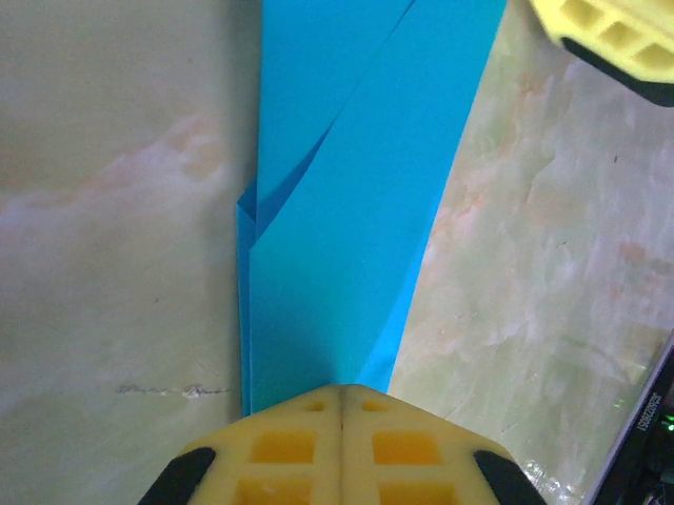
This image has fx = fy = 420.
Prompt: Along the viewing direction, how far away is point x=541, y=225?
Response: 154 millimeters

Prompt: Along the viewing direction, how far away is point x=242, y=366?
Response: 78 millimeters

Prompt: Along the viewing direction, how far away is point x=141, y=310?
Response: 65 millimeters

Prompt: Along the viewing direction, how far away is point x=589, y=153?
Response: 174 millimeters

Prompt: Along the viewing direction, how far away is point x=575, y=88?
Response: 156 millimeters

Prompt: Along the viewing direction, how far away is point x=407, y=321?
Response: 109 millimeters

